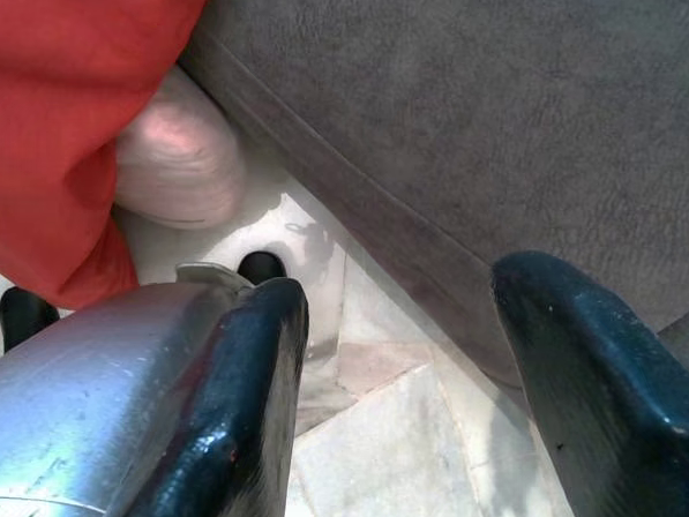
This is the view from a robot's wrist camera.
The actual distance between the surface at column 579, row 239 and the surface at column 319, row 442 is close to 549 mm.
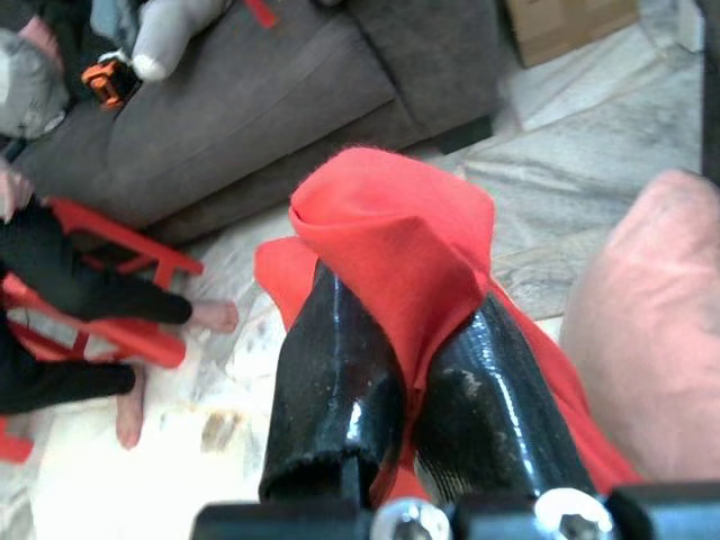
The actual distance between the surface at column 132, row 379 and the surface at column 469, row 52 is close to 1070 mm.
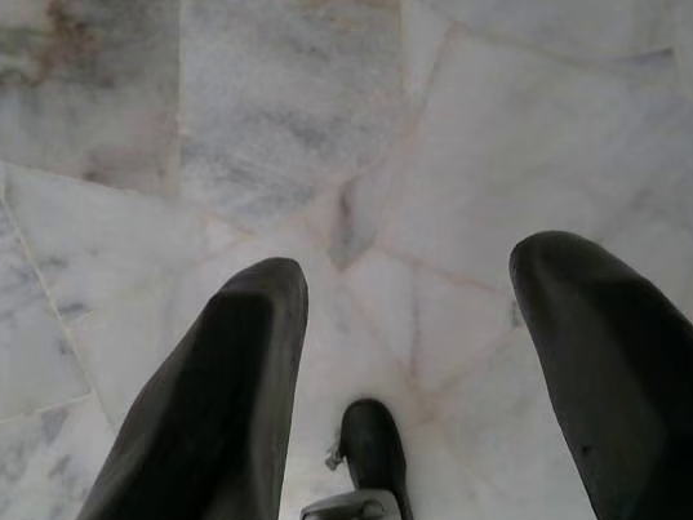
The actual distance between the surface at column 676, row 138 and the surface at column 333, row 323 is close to 498 mm.
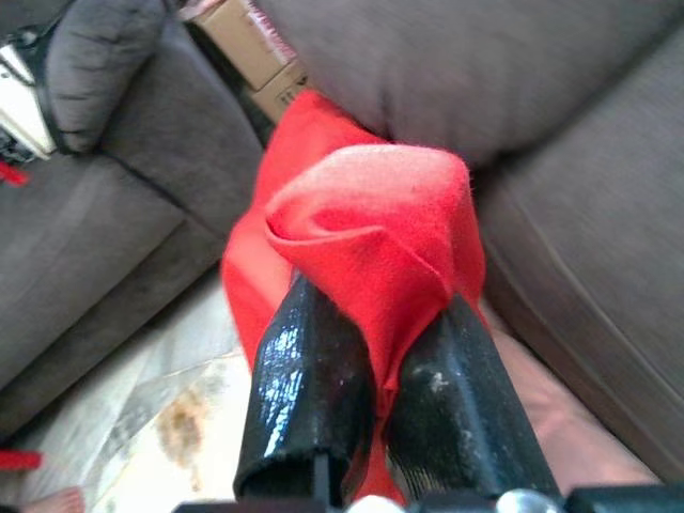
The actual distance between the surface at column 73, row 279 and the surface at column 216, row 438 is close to 420 mm.
